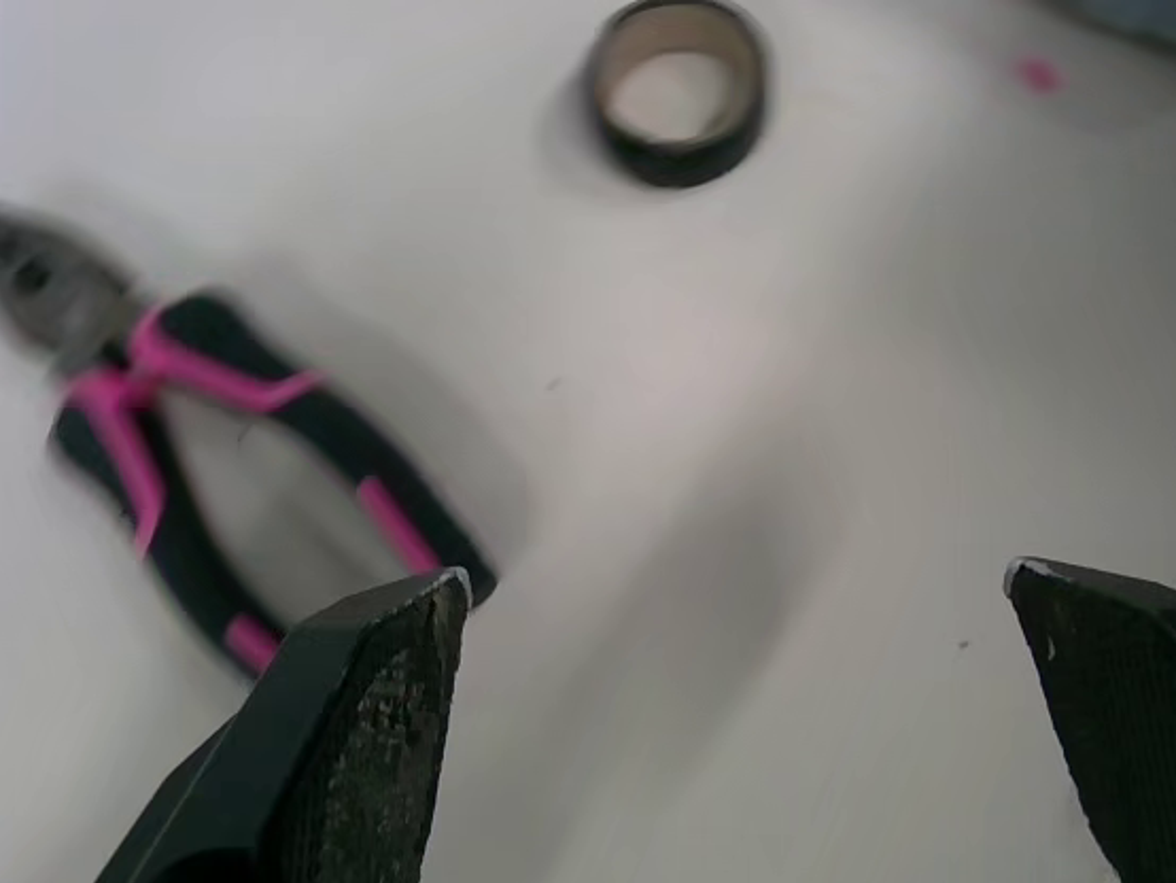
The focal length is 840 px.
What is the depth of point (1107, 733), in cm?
8.2
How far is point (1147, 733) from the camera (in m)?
0.076
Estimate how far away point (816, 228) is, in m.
0.163
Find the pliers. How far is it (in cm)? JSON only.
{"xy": [122, 349], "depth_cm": 16.5}
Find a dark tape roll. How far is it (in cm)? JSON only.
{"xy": [669, 168], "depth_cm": 16.8}
